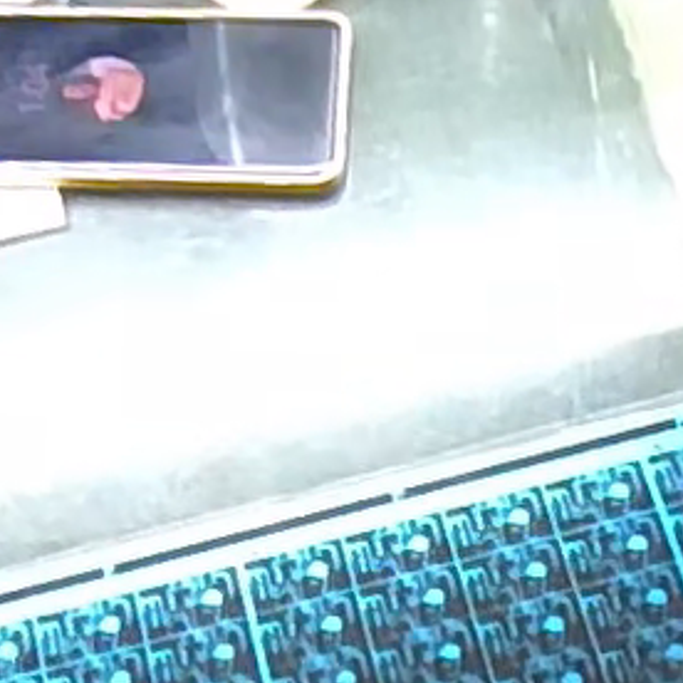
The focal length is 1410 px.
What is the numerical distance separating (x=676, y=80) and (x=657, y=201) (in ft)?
0.18

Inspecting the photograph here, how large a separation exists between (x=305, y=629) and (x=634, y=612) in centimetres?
10.7

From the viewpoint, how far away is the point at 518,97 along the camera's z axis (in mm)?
553

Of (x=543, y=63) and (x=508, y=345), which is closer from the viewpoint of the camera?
(x=508, y=345)

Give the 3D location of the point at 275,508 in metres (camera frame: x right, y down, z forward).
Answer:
(-0.022, 0.057, 0.478)

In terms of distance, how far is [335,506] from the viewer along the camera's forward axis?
47.8 cm

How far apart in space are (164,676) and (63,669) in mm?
34

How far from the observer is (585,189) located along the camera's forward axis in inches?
21.07

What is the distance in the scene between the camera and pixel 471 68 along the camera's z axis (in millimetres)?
559

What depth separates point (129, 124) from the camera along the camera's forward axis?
0.55m

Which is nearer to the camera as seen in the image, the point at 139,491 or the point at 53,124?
the point at 139,491

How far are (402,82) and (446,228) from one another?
66 mm

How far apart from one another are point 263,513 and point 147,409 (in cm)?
5.9

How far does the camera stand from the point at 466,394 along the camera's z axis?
0.49 meters

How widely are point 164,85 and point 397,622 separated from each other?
23.1cm

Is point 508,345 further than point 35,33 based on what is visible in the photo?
No

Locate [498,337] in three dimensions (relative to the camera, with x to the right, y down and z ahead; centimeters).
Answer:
(5.6, -0.1, 50.6)

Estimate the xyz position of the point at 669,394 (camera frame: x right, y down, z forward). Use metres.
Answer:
(0.114, 0.019, 0.492)

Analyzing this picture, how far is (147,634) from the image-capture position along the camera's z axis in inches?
18.07

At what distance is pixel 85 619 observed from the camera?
0.46 m

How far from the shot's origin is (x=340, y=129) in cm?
54.5
